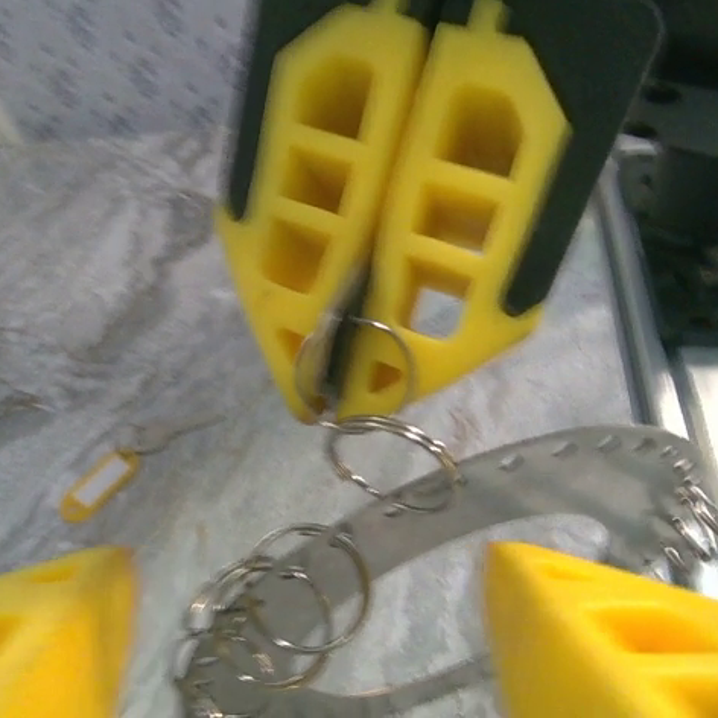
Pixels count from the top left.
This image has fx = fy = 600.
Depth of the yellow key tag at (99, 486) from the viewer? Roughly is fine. 32 centimeters
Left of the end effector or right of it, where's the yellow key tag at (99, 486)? left
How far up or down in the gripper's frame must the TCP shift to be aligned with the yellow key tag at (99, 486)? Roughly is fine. down by 13 centimeters
